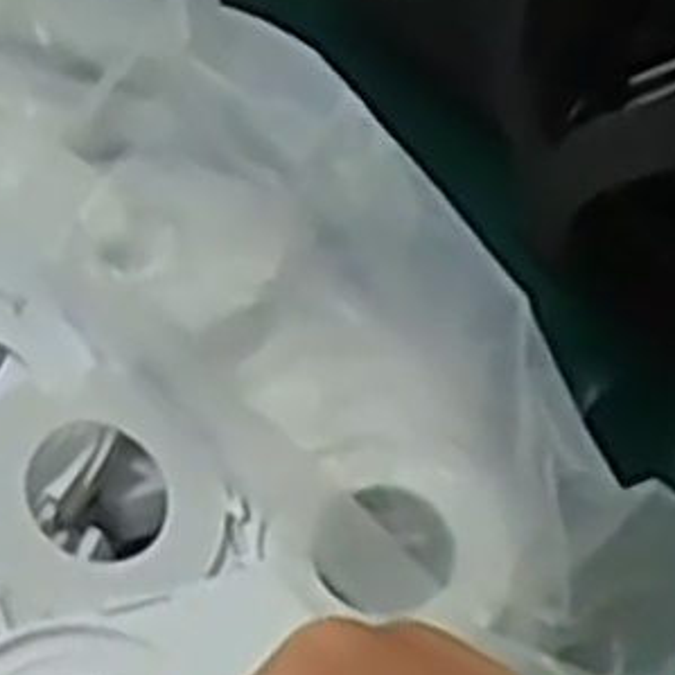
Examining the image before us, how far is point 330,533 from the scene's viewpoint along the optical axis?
0.35m

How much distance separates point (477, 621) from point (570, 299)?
0.09m

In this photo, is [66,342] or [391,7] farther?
[391,7]

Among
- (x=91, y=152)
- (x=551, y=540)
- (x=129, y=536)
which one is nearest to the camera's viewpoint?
(x=551, y=540)

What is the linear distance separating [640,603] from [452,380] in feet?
0.19

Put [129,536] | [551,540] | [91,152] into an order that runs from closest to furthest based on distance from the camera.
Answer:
[551,540] < [129,536] < [91,152]

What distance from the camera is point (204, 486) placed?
36.4cm

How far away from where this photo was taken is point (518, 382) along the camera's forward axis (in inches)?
13.09

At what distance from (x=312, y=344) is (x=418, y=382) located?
26mm

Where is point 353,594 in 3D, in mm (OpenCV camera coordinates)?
(3, 51, 352)

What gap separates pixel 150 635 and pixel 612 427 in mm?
135

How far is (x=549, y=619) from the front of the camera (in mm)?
328

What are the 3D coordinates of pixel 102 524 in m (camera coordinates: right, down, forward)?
(-0.049, 0.039, 0.379)

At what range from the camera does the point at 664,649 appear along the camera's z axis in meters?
0.33

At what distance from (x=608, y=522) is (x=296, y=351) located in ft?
0.27

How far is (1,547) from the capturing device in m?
0.34

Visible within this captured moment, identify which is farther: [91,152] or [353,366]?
[91,152]

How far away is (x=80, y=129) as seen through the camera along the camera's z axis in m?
0.44

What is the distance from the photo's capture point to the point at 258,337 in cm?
37.3

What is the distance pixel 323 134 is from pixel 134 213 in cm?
6.5

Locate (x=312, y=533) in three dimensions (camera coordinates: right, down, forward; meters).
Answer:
(-0.005, 0.039, 0.357)

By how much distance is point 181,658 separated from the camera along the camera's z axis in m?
0.33
